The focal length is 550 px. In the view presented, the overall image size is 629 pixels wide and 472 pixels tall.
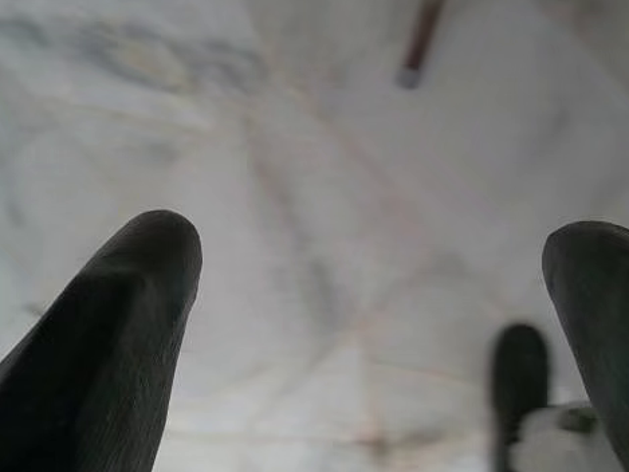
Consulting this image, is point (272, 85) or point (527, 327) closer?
point (527, 327)

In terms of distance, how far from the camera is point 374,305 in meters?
0.642

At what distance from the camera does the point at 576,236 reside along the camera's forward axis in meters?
0.095

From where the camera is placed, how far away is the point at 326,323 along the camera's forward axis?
2.129 feet

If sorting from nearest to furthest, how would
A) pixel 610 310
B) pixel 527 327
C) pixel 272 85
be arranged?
pixel 610 310
pixel 527 327
pixel 272 85

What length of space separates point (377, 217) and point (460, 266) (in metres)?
0.112

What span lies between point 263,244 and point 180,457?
0.891 ft

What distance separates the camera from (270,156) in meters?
0.665

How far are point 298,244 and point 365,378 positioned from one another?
175mm

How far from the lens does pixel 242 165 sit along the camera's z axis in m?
0.669

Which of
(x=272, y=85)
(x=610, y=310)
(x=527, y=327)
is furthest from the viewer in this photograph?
(x=272, y=85)

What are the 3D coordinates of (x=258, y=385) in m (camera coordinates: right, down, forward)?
(-0.066, 0.176, 0.657)

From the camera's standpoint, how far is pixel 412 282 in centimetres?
63.8

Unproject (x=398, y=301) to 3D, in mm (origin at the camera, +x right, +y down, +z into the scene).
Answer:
(99, 76, 639)

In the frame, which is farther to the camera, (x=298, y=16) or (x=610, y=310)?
(x=298, y=16)

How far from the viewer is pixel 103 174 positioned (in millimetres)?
706

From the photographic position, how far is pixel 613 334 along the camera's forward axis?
7.8 cm

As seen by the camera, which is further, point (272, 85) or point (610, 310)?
point (272, 85)

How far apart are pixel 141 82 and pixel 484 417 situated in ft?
1.924

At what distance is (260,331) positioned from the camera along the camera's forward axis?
659 millimetres

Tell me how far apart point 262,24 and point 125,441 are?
0.677 meters

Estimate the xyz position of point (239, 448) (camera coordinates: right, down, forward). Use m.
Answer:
(-0.088, 0.250, 0.657)

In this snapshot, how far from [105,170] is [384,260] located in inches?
14.63
